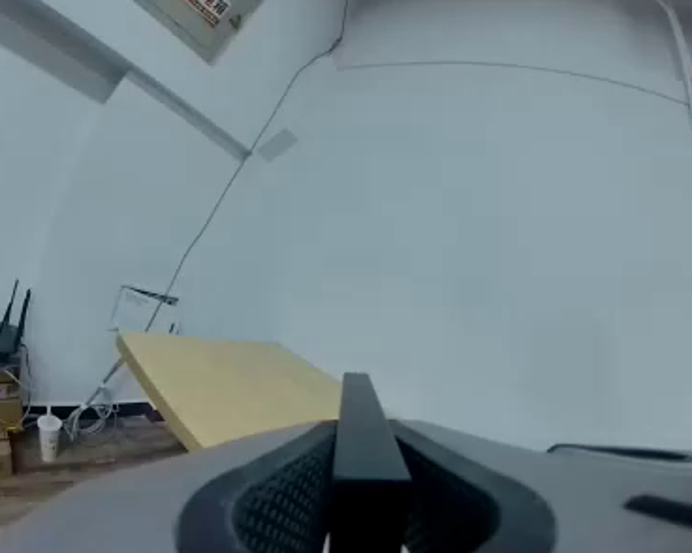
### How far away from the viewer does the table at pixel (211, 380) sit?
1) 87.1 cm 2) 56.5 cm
2)

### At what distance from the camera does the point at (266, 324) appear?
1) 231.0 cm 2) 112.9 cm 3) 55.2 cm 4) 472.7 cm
2)

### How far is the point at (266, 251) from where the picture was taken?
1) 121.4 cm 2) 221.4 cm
1)

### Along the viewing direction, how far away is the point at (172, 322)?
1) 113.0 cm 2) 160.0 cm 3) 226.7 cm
1)

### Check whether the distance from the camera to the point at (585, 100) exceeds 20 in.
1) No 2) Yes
2)

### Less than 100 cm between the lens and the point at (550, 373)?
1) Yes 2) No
1)

